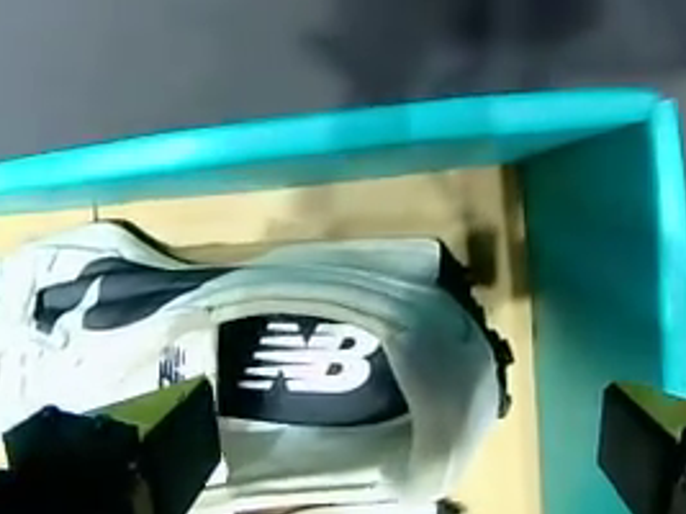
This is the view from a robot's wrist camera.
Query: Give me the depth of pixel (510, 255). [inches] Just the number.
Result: 10
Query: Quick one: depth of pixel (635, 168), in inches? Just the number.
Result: 5
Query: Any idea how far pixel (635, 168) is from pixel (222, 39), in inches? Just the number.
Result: 8
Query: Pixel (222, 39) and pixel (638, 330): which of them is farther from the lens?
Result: pixel (222, 39)
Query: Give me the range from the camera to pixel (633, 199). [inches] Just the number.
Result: 5
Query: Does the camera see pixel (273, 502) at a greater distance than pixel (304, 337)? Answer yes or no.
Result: No
